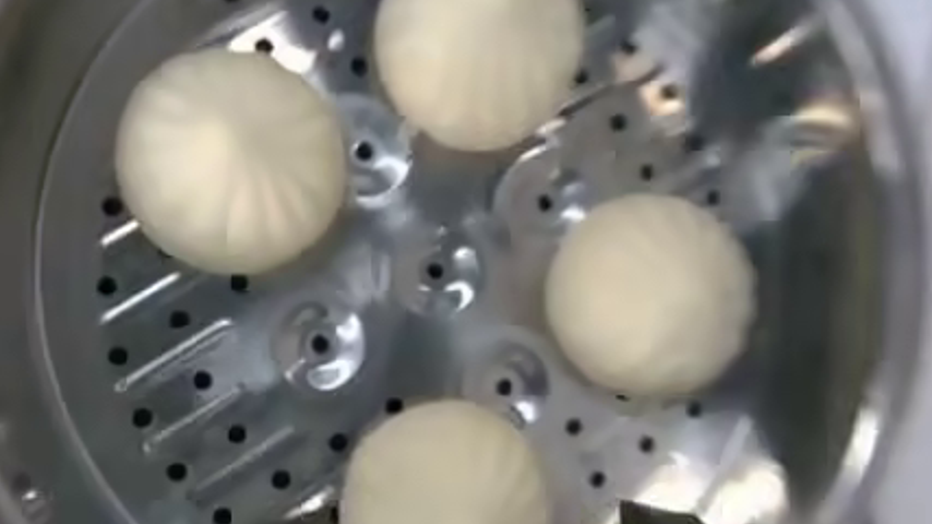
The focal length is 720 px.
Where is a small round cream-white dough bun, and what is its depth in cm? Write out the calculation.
Location: (230, 140)
Edge pixels: (116, 162), (345, 162)
Apparent span = 345 - 116 = 229 px
Actual span ~ 7.2 cm
Depth = focal length * actual span / apparent span = 720 * 7.2 / 229 = 22.6 cm
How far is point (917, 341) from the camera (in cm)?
22.0
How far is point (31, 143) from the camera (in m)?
0.23
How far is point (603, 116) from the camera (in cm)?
27.7
